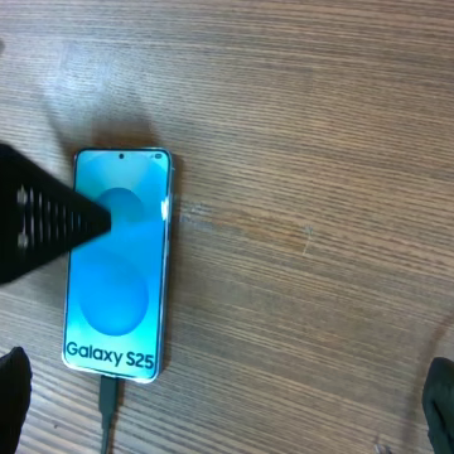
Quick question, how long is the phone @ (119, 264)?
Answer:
14.1 cm
